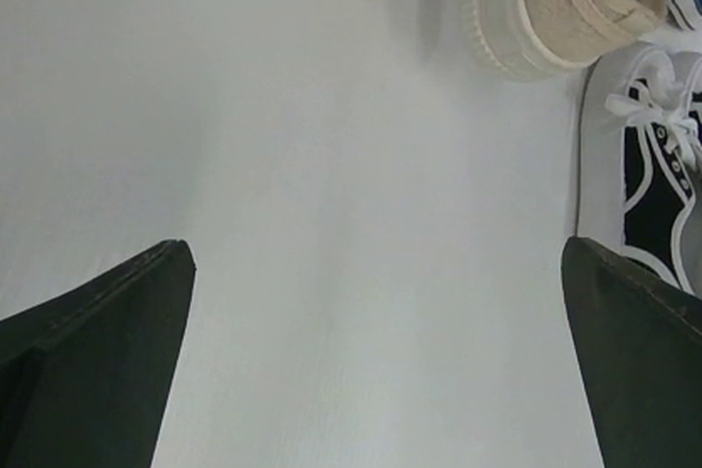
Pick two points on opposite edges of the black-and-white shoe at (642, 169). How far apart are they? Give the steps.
True span ≈ 9.1 cm
Edges: (581, 167), (699, 171)
Span in the image = sqrt((699 - 581)^2 + (171 - 167)^2) = 118 px
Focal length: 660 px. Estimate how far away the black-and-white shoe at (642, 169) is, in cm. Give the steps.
Depth = focal length * true span / span in the image = 660 * 9.1 / 118 = 50.9 cm
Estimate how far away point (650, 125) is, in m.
0.505
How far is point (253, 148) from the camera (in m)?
0.317
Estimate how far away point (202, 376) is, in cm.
29.4
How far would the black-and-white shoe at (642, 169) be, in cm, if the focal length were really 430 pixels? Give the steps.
Depth = focal length * true span / span in the image = 430 * 9.1 / 118 = 33.2 cm
